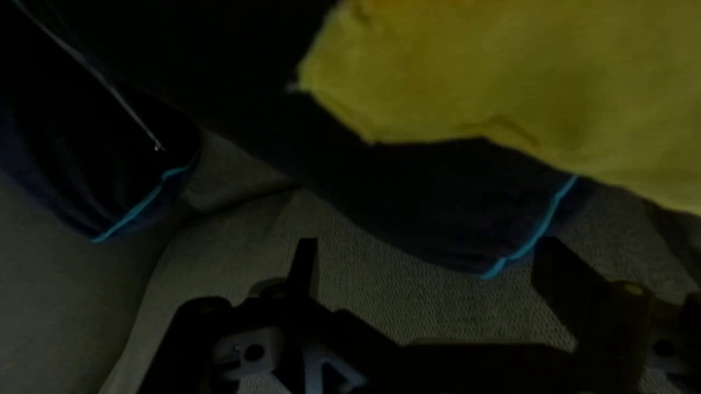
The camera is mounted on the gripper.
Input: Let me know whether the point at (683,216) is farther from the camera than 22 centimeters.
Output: Yes.
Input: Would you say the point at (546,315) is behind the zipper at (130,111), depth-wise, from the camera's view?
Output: No.
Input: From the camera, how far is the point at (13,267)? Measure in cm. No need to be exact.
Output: About 43 centimeters.
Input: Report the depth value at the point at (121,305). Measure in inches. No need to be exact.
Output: About 20 inches.
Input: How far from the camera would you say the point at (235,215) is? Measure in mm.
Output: About 496 millimeters.
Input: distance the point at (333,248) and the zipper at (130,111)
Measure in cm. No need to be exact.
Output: About 24 centimeters.
